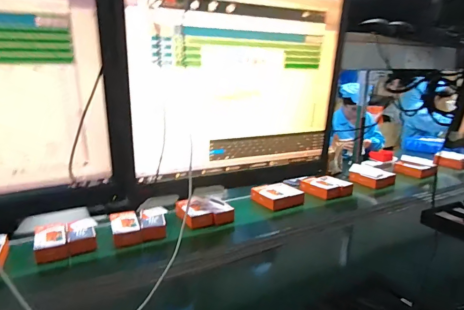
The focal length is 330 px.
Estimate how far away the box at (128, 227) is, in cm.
140.9
